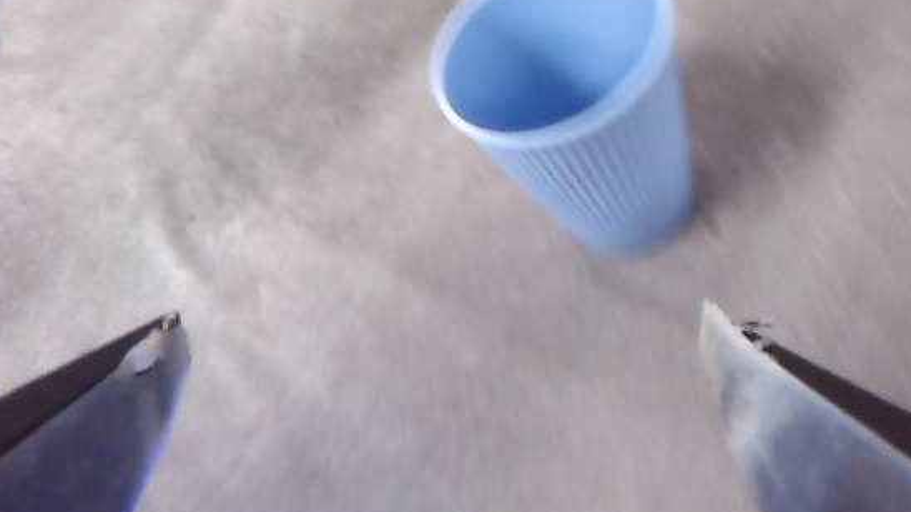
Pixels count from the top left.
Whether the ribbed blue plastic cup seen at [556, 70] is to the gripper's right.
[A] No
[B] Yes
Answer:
B
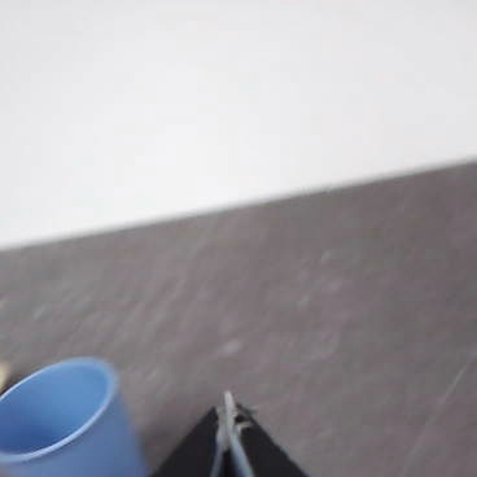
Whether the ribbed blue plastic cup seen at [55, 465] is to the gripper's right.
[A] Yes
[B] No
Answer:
B
